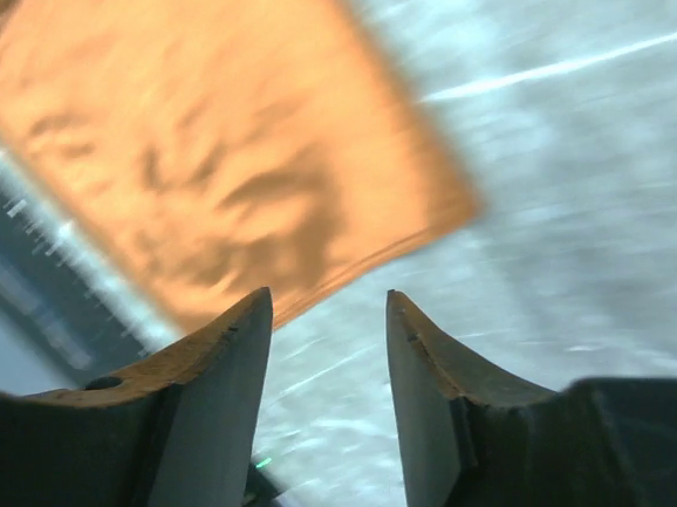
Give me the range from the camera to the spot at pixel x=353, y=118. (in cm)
approx. 23.8 cm
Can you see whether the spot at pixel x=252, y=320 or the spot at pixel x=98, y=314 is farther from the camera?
the spot at pixel x=98, y=314
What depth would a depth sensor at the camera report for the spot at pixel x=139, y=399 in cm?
approx. 6.3 cm
